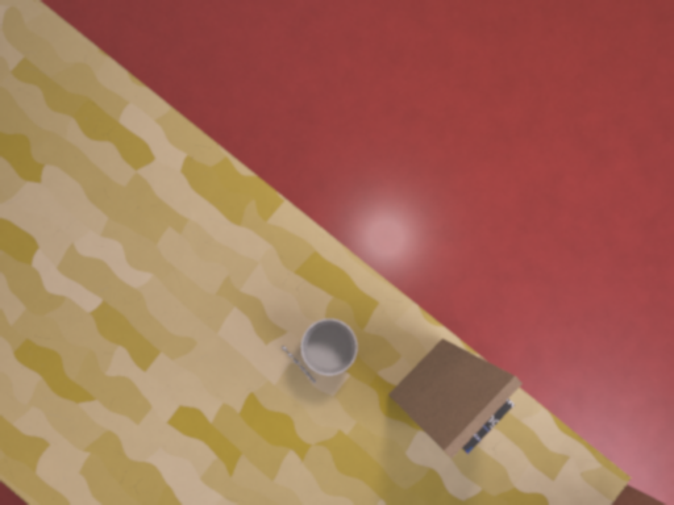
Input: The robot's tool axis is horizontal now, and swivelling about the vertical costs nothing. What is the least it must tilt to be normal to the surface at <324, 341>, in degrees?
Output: 90°
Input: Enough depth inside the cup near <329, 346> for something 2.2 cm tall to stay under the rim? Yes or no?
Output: yes
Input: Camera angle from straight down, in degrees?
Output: 6°
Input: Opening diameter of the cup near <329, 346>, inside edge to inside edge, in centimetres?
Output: 6.5 cm
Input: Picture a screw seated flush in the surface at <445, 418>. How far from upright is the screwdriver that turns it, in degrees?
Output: 78°
